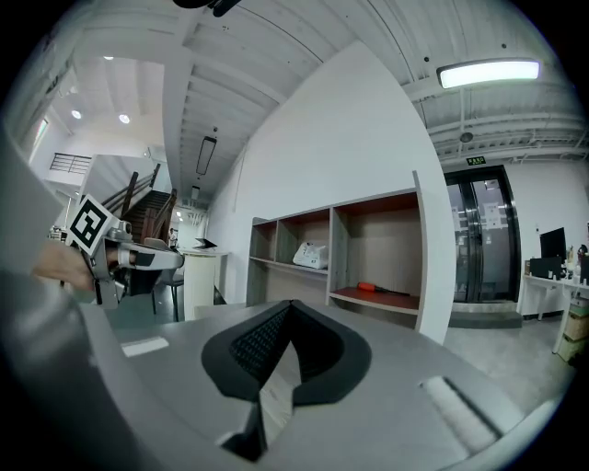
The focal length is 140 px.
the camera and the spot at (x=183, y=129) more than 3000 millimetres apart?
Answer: No.
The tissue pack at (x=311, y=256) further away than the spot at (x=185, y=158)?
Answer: No.
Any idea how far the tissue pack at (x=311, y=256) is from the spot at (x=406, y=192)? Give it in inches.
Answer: approx 13.8 inches
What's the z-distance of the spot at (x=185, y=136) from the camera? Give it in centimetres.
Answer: I'd say 172.6 centimetres.
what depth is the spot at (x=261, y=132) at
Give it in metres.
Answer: It's 1.519 metres away.
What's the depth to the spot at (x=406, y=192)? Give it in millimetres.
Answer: It's 275 millimetres away.
